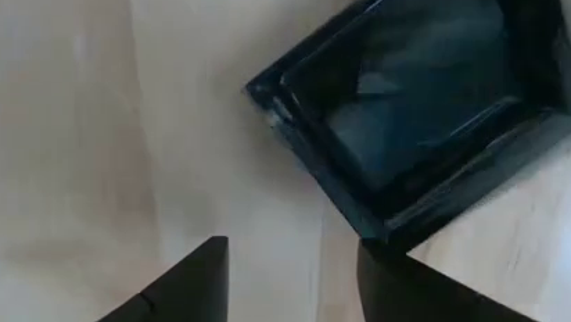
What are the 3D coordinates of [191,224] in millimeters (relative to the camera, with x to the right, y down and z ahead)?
(-24, 16, 112)

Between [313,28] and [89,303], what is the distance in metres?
0.088

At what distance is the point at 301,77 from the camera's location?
0.098 m

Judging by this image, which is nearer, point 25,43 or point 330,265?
point 25,43

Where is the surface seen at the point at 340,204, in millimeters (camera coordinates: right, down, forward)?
(12, 10, 105)

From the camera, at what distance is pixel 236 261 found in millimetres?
121

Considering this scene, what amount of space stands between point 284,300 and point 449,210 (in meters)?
0.053

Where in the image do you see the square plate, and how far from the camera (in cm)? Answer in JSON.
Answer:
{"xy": [433, 92], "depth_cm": 10.9}

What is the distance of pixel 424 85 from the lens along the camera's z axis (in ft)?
0.355

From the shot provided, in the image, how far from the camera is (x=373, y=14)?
9.8 cm

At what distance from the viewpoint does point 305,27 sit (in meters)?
0.102

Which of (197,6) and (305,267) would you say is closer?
(197,6)

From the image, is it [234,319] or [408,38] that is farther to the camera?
[234,319]

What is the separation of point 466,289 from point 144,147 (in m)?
0.072

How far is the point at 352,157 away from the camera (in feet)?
0.359

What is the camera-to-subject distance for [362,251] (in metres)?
0.103

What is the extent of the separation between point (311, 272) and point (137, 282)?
49mm

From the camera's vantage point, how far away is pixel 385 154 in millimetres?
112
